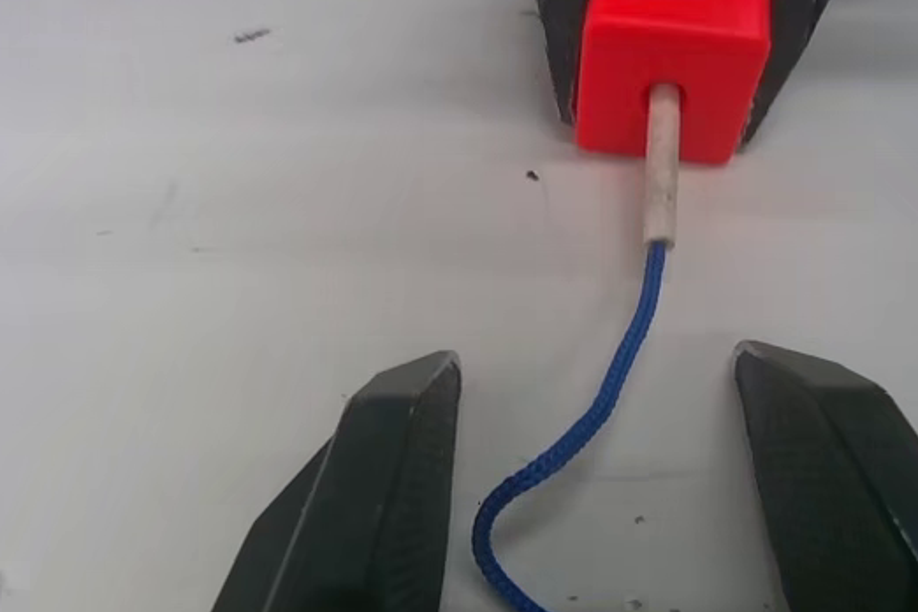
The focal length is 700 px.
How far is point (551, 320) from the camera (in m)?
0.109
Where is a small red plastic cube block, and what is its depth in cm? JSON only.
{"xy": [679, 9], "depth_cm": 10.8}
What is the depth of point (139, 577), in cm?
9.0
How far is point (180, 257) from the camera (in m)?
0.119
